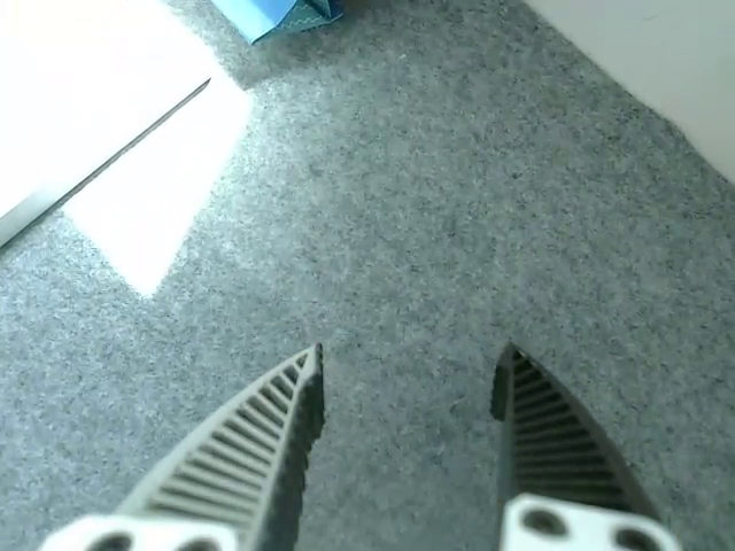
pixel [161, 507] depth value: 0.080 m
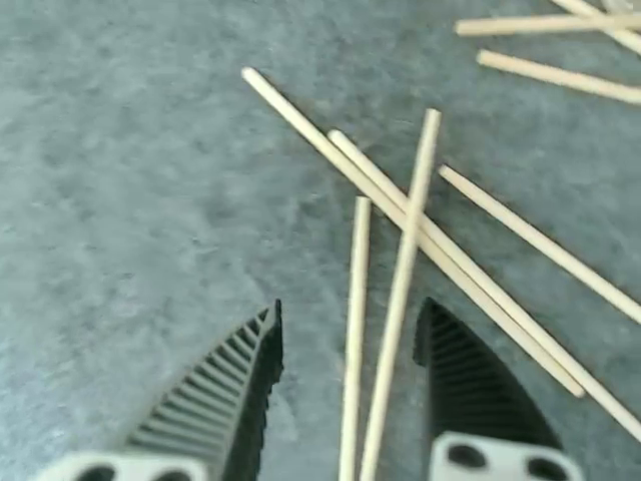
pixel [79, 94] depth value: 0.205 m
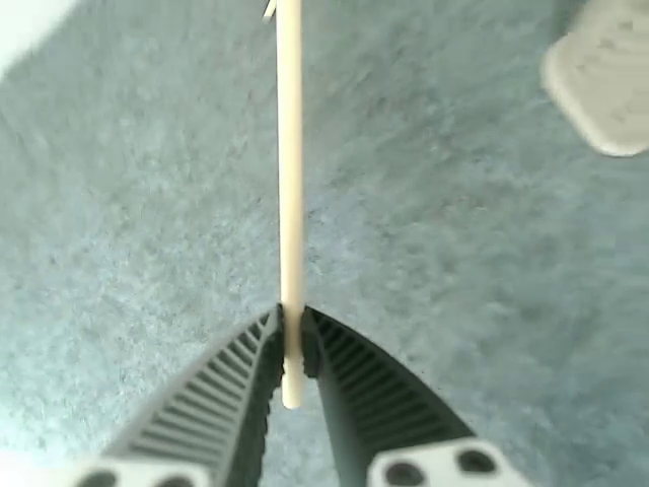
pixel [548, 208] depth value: 0.257 m
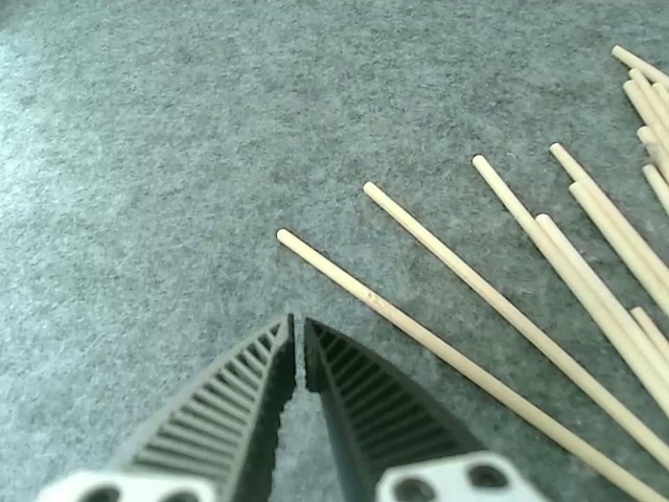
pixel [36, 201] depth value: 0.236 m
